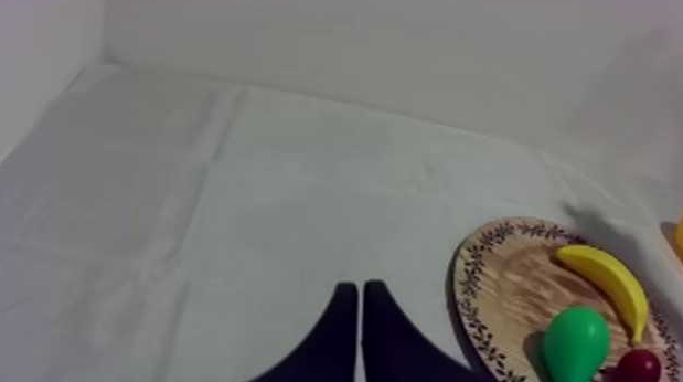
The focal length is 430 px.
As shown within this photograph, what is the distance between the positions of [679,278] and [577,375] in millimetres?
408

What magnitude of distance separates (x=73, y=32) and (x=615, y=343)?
0.808 meters

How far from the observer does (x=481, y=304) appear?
37.8 cm

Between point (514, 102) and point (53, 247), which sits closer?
point (53, 247)

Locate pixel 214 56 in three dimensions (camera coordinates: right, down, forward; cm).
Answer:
(-20.1, -21.2, 63.2)

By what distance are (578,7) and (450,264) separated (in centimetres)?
52.5

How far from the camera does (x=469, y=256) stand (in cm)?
42.4

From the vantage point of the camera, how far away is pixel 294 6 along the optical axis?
23.50 inches

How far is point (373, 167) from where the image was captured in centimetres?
54.2

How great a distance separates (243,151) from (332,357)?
17.53 inches

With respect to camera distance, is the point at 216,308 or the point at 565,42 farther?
the point at 565,42

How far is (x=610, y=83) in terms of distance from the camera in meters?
0.681

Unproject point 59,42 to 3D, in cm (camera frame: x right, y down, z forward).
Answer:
(-39.5, -20.8, 47.3)

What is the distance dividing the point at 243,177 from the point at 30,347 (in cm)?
28.6

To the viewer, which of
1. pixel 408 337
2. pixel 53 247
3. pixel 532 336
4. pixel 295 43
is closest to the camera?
pixel 408 337

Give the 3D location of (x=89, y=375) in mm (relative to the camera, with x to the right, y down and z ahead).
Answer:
(-175, 127, 238)

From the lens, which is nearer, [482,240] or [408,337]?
[408,337]

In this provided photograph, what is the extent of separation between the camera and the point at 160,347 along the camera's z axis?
276 mm

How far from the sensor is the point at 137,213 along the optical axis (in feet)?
1.240

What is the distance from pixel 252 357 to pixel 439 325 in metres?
0.166

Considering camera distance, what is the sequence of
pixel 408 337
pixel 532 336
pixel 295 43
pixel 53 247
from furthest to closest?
pixel 295 43
pixel 532 336
pixel 53 247
pixel 408 337

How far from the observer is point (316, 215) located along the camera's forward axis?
440 mm

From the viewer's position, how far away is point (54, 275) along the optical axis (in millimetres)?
293
